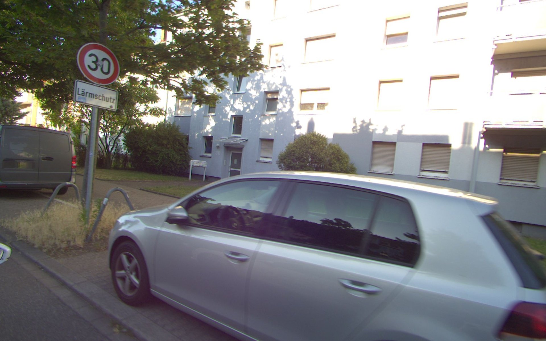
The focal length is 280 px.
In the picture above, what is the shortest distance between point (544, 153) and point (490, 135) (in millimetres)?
1677

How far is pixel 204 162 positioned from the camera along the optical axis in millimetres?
19682

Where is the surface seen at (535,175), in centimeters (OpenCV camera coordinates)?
(949, -9, 1017)

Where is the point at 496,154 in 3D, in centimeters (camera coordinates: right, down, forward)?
(840, -87, 1060)

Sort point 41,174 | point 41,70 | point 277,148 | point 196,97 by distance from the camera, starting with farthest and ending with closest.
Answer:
point 277,148 → point 41,70 → point 41,174 → point 196,97

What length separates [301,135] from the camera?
1562cm

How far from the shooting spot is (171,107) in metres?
21.7

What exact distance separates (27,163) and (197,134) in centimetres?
1327

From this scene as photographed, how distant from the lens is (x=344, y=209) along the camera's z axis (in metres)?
1.76

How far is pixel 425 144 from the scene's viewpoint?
39.8ft

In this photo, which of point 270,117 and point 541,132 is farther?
point 270,117

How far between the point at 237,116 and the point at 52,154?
11.8 metres

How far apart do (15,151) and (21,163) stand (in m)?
0.27

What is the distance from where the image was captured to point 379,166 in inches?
516

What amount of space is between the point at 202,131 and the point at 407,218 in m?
19.4

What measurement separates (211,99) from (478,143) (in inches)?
360

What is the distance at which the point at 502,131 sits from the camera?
10426 millimetres

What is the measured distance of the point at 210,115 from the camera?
65.2 ft

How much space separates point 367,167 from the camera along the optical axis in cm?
1316

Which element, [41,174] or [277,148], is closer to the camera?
[41,174]

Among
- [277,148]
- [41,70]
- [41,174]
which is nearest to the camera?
[41,174]

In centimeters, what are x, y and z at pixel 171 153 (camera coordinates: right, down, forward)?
(-660, -155, 1804)

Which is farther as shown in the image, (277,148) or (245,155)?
(245,155)
